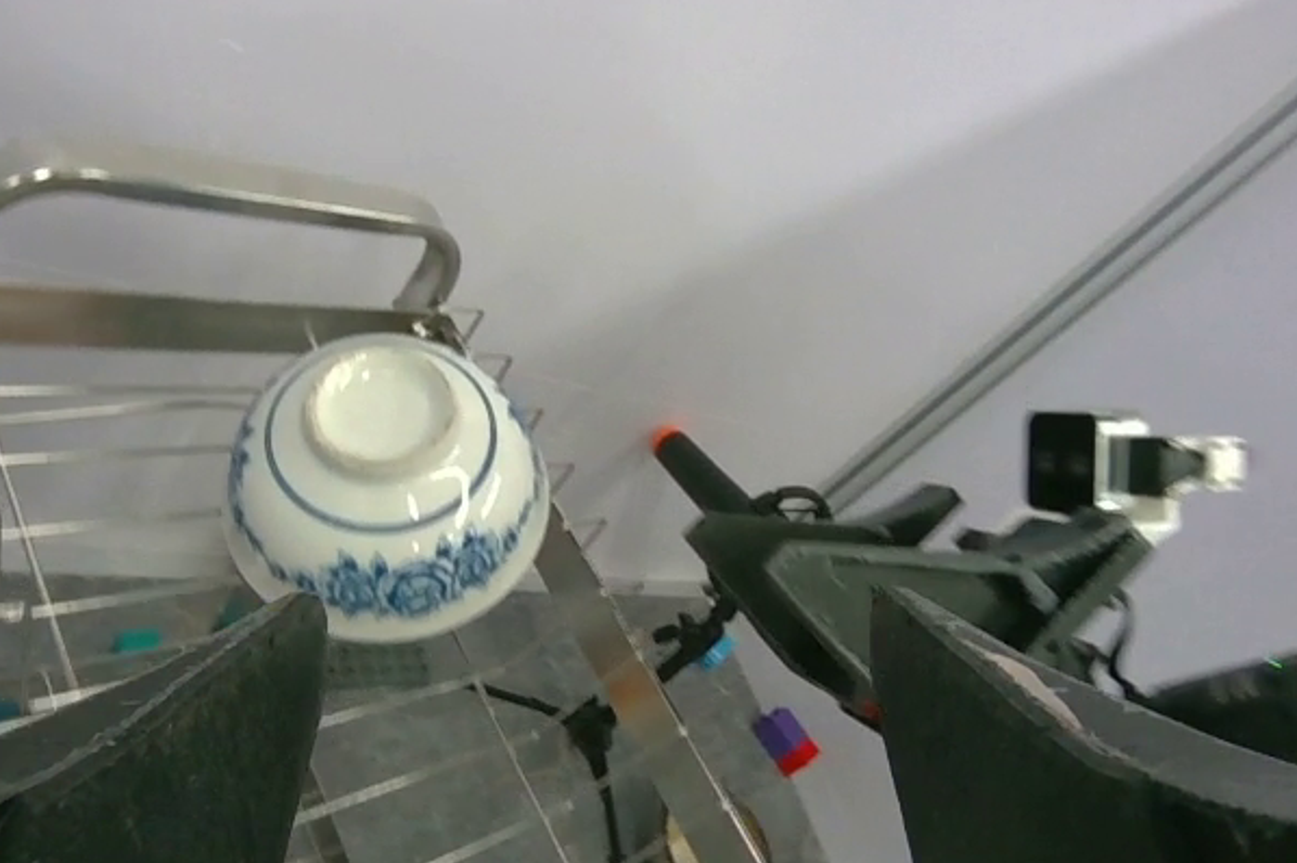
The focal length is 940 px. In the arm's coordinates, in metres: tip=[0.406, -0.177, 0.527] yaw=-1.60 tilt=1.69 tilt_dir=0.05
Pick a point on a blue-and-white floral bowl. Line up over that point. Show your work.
Blue-and-white floral bowl: pixel (384, 469)
Spot straight below the gripper: below the image
Error right in the image ≈ -0.012 m
Error up in the image ≈ 0.125 m
Image right, in the arm's axes = (cos(yaw), sin(yaw)) = (cos(-1.60), sin(-1.60)) = (-0.029, -1.000)
Image up, in the arm's axes = (-sin(yaw), cos(yaw)) = (1.000, -0.029)
Move = error right * image right + error up * image up = -0.012 * (-0.029, -1.000) + 0.125 * (1.000, -0.029) = (0.125, 0.008) m
New position = tip + move = (0.406, -0.177) + (0.125, 0.008) = (0.531, -0.169) m
Distance to move = sqrt(0.125^2 + 0.008^2) = 0.125 m
Lined up before the move (within 0.02 m)? 0.125 >= 0.02, so no
